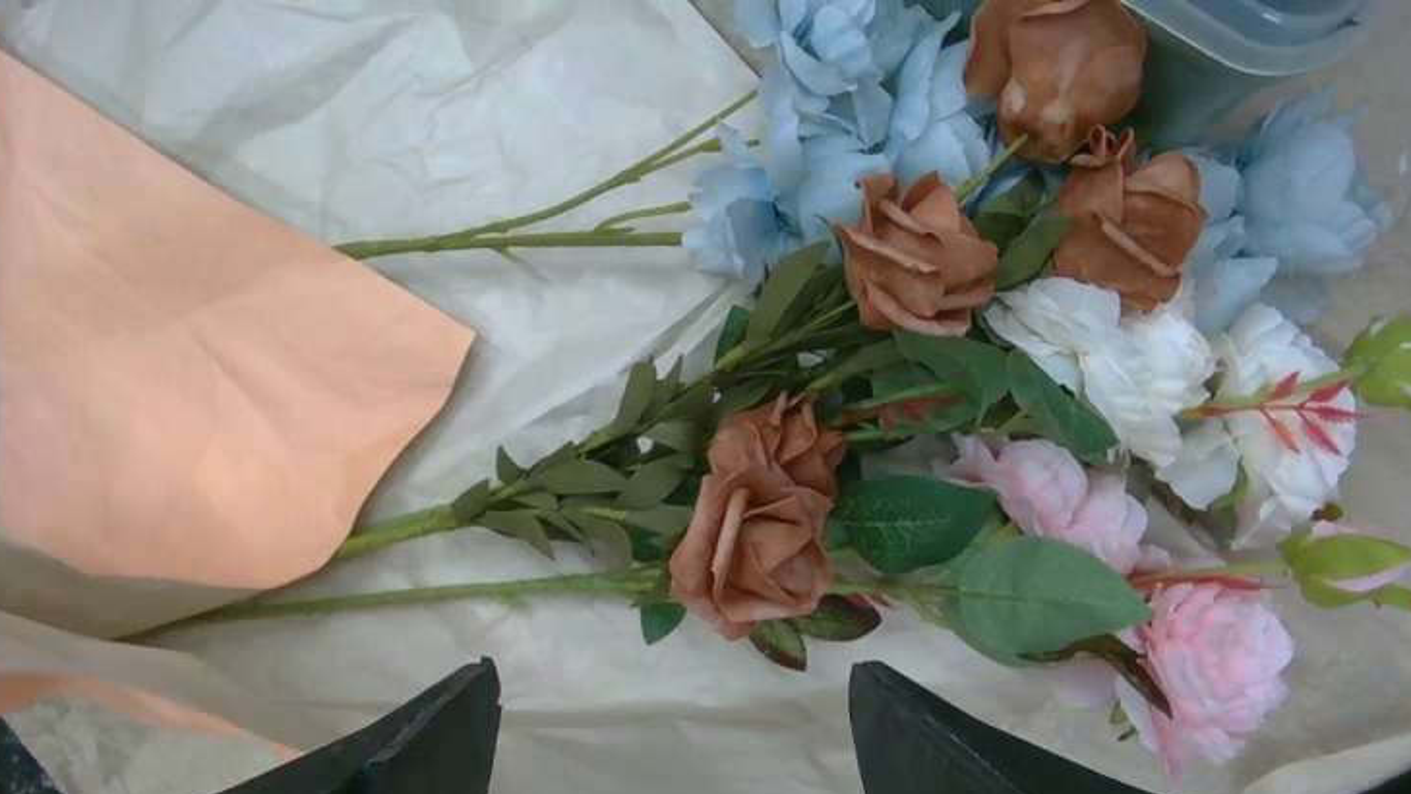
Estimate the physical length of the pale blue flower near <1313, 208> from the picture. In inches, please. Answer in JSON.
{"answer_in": 2.2}
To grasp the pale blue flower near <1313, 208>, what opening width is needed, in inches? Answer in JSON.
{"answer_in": 1.5}
